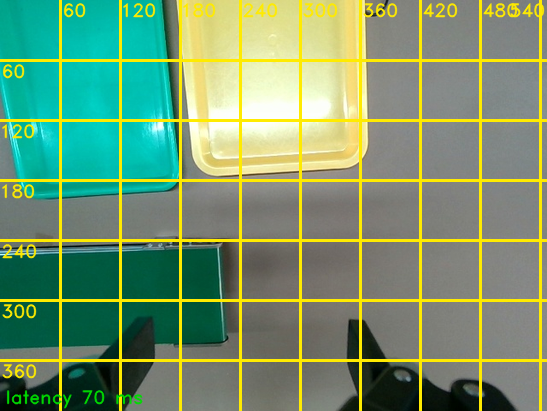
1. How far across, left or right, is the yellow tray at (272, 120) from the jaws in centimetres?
0.9 cm right.
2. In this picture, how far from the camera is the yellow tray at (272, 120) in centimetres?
51.6 cm.
